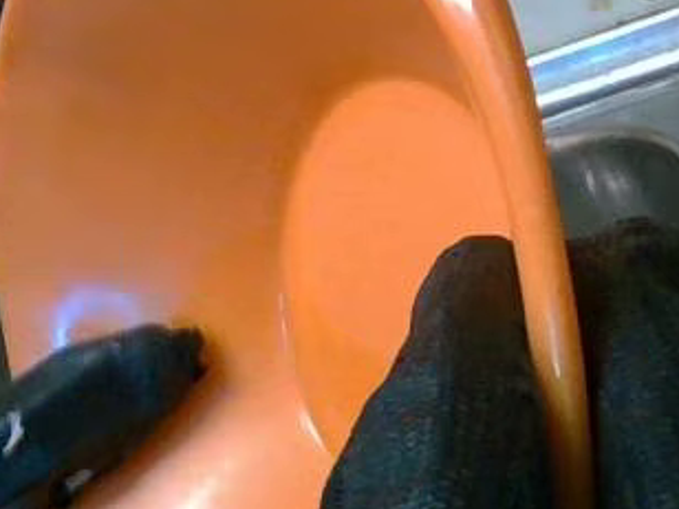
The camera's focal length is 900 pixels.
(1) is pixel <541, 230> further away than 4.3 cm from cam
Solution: Yep
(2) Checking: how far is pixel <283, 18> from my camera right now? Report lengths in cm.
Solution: 17.8 cm
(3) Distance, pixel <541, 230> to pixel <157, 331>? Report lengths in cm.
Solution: 16.7 cm
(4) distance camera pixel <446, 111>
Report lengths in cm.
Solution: 15.7 cm
